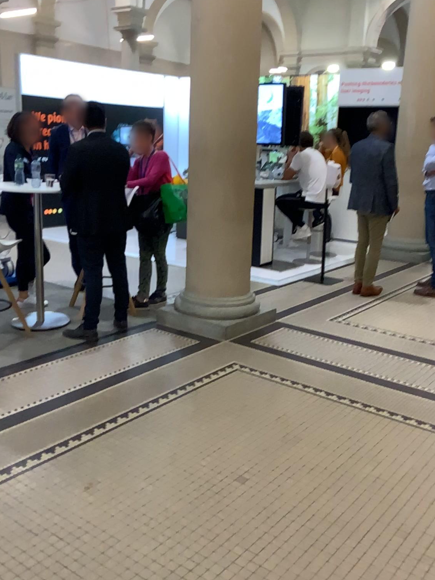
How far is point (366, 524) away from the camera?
2480 mm

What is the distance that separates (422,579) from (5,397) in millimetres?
2398

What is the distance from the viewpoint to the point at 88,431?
10.3 ft

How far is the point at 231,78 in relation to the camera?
4409mm

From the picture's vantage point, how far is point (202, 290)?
483 cm

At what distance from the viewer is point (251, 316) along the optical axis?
4914 mm

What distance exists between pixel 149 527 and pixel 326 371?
1962 millimetres

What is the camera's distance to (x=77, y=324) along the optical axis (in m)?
4.75

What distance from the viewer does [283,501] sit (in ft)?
8.58

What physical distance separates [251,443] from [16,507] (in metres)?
1.14

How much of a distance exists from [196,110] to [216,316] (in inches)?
61.7

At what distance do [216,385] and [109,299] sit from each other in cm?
131

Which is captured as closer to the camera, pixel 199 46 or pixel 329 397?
pixel 329 397

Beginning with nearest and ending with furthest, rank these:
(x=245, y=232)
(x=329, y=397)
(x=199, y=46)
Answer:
1. (x=329, y=397)
2. (x=199, y=46)
3. (x=245, y=232)

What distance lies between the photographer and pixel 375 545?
2.36m

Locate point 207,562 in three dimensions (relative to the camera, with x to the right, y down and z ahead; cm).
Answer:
(-3, 98, 224)

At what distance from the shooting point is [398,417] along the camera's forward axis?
11.3 ft

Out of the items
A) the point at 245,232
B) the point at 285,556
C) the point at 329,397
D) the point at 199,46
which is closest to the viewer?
the point at 285,556

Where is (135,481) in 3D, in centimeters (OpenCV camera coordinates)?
(-36, 84, 273)

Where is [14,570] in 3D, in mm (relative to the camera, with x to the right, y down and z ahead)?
(-710, 980, 2189)

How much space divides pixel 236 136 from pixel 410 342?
2045 millimetres

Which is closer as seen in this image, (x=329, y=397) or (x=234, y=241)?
(x=329, y=397)
